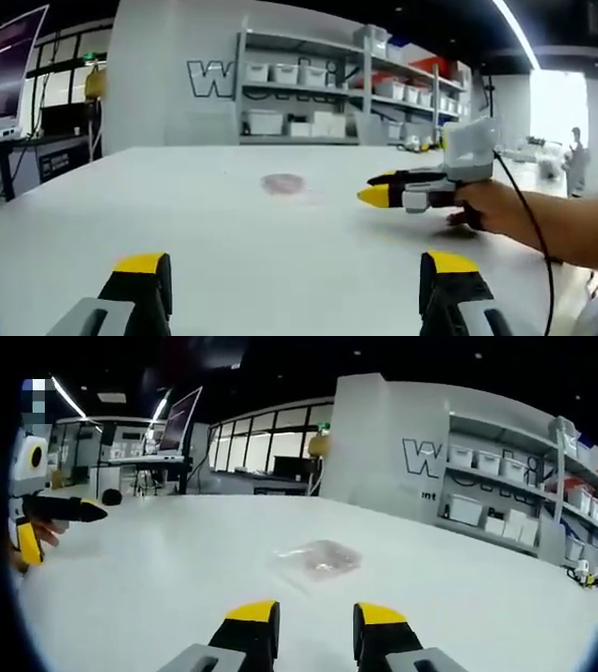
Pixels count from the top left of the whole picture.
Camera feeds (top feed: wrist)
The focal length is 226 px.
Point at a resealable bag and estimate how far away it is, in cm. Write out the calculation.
Position in the image: (282, 184)
Edges: (261, 184), (304, 184)
Size in the image = 304 - 261 = 43 px
Real size ~ 8.7 cm
Distance from the camera = focal length * real size / size in the image = 226 * 8.7 / 43 = 45.7 cm
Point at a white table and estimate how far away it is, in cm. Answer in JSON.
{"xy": [270, 243], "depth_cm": 23.2}
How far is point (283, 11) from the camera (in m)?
2.750
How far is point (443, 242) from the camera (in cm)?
21.9
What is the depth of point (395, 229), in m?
0.265
